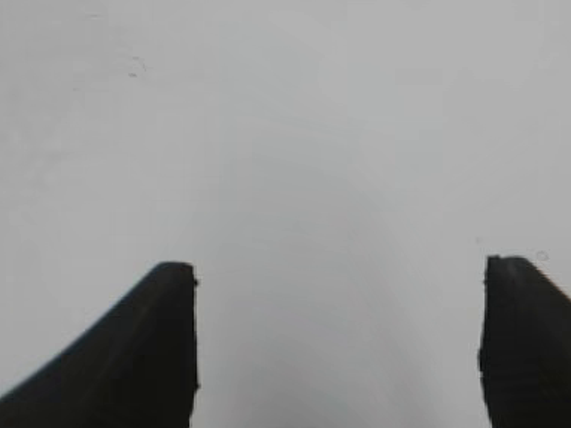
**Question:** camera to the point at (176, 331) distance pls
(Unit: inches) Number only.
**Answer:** 4.3

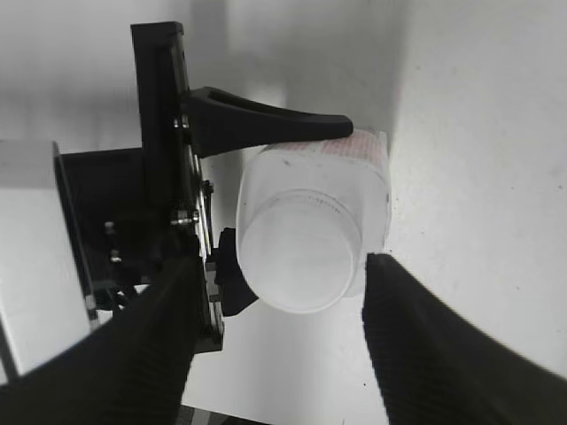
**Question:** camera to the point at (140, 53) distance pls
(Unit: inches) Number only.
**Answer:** 6.9

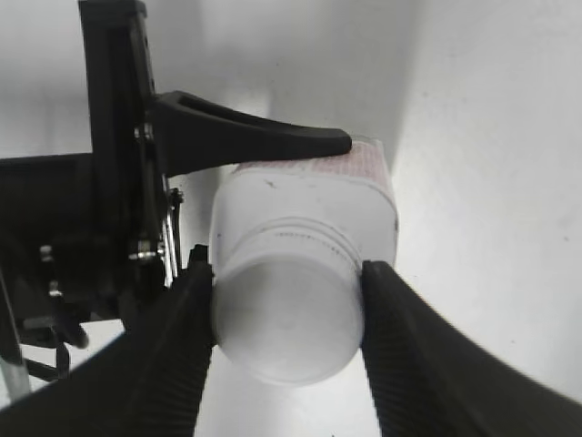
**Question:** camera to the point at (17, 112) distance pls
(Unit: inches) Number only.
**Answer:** 9.6

